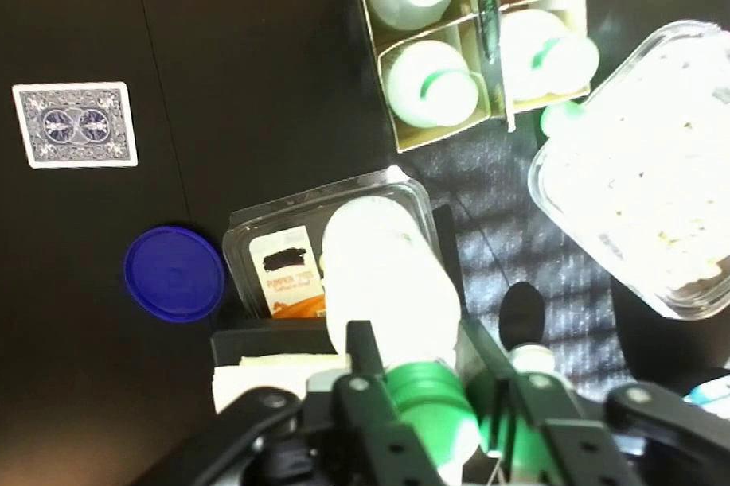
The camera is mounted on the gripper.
Prompt: In the horizontal range covered by the bottle located at <431, 90> and the blue lid, is the bottle located at <431, 90> at the left or right end?
Response: Right.

Prompt: When handing tools across in bottom-to-top image order, which of the blue lid or the playing card located at <74, 114> passes over first?
Response: The blue lid.

Prompt: Using pixel coordinates with the origin at the top-left corner, does the bottle located at <431, 90> have a smaller x value than the playing card located at <74, 114>?
Response: No.

Prompt: Is the blue lid more or less of a hazard to an arm working on the right side of the view than to one on the left?
Response: Less.

Prompt: When painting this scene from back to front, would the playing card located at <74, 114> be painted after the bottle located at <431, 90>?
Response: No.

Prompt: If the image were rotated by two quarter turns, would the playing card located at <74, 114> sit on the left or right?
Response: Right.

